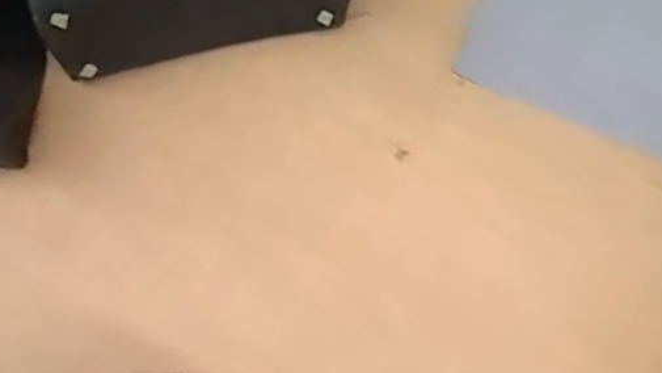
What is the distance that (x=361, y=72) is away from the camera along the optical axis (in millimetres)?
625

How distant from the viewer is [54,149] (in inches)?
23.54

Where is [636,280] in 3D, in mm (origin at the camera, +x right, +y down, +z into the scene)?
(236, 72, 582)

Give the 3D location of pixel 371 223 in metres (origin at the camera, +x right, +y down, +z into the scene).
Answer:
(0.033, 0.029, 0.602)

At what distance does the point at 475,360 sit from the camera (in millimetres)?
576

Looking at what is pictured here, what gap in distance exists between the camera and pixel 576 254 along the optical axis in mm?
583

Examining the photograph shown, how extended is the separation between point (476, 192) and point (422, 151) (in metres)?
0.06

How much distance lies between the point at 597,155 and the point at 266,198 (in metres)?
0.27

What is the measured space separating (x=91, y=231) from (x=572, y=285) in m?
0.38

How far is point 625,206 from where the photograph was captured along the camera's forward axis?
582mm

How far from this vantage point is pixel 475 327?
58.1 centimetres

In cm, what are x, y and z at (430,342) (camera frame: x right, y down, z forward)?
(7.6, 11.8, 57.8)

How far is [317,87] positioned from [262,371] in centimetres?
23.4

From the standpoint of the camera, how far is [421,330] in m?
0.58

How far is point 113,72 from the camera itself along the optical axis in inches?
23.97

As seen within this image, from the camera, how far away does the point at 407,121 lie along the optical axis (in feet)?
2.02

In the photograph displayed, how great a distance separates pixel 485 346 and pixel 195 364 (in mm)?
223

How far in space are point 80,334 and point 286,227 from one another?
178 millimetres
